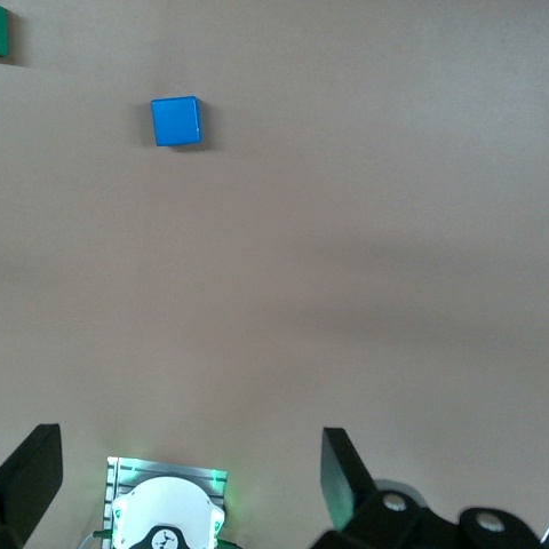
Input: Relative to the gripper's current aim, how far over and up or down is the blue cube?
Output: 4.1 centimeters to the left, then 19.2 centimeters up
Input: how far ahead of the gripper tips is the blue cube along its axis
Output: Approx. 34.2 centimeters
